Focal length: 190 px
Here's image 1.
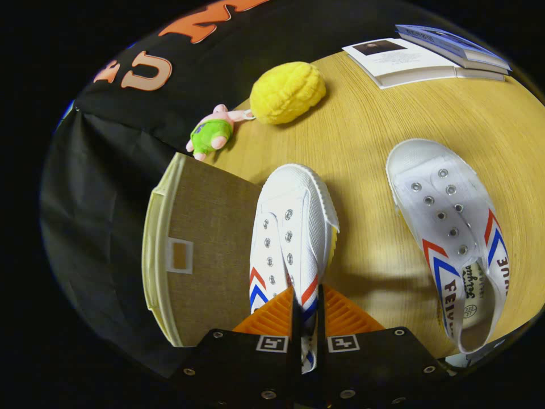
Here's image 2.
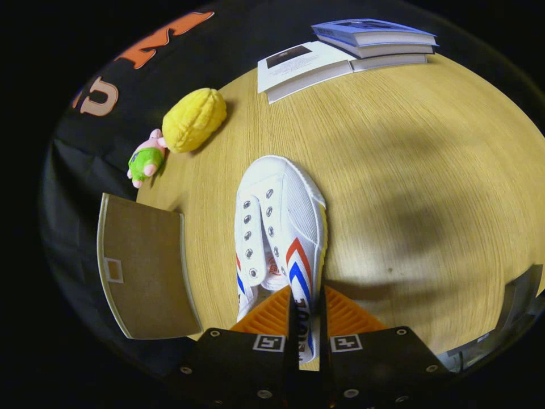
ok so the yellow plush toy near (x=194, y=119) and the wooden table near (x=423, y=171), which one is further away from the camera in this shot The yellow plush toy is deeper.
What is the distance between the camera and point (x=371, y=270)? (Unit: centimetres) I'd estimate 13.6 centimeters.
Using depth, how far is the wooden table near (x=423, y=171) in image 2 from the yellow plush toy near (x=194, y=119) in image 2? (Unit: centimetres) Close to 35.7 centimeters.
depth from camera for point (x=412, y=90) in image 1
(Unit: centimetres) That's 16.5 centimeters.
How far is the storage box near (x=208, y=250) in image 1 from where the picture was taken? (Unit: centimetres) Maybe 19.7 centimeters.
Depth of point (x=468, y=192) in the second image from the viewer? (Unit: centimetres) The depth is 9.4 centimeters.
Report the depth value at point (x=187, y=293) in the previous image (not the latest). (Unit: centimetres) Its depth is about 16.1 centimeters.
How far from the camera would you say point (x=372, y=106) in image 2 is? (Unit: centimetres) About 16.9 centimeters.
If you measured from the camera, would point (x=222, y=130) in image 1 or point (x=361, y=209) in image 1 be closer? Point (x=361, y=209) in image 1, I think.
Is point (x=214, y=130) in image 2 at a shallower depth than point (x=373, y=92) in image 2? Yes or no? no
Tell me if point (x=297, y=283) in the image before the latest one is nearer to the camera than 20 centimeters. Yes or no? yes
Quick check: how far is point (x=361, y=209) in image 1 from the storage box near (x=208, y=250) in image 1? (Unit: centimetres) Roughly 18.3 centimeters.
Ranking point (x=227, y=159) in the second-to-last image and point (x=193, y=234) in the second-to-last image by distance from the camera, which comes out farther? That's point (x=227, y=159) in the second-to-last image.
